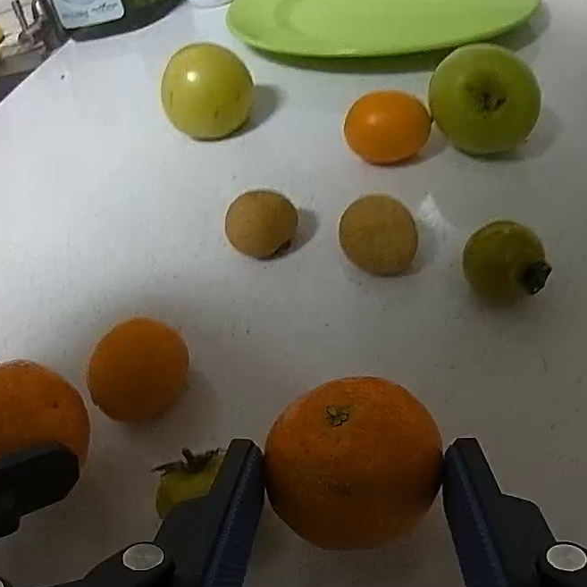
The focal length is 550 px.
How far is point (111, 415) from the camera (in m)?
0.165
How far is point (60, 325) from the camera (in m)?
0.209
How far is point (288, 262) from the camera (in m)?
0.215
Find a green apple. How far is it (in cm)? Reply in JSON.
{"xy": [482, 97], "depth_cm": 21.4}
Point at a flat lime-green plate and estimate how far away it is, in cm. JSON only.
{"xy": [390, 3], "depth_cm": 36.1}
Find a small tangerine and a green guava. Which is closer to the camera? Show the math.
Small tangerine: pixel (386, 126), depth ≈ 22.7 cm
Green guava: pixel (501, 262), depth ≈ 17.5 cm
Depths: 17.5 < 22.7
Closer to the camera: green guava
